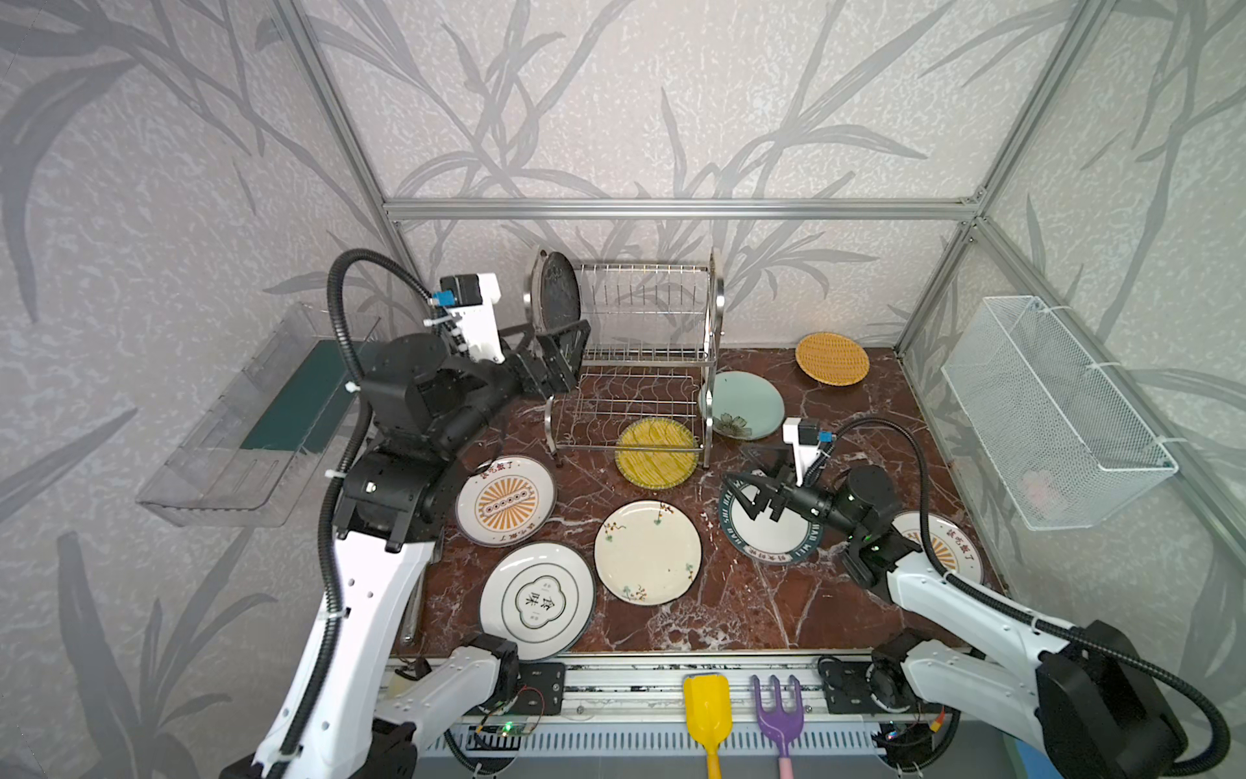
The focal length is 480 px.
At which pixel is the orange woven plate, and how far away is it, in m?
(835, 361), 1.215 m
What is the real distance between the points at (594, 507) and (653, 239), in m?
0.588
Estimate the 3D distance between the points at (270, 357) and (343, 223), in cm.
30.7
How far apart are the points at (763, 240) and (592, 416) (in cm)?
55.6
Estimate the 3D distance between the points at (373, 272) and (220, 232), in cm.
34.4
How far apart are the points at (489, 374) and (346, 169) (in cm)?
68.4
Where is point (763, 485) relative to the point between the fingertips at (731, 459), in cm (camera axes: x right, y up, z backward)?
3.0, -2.3, 8.7
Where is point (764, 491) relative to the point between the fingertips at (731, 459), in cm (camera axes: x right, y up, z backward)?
3.1, -3.0, 8.8
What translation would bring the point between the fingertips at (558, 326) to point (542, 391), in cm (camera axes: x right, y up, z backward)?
-0.1, -7.9, 7.8
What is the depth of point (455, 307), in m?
0.471
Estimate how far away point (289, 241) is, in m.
0.755
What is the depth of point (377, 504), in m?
0.394
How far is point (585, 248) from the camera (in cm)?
106.9
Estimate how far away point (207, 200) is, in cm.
61.3
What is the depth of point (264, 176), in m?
0.705
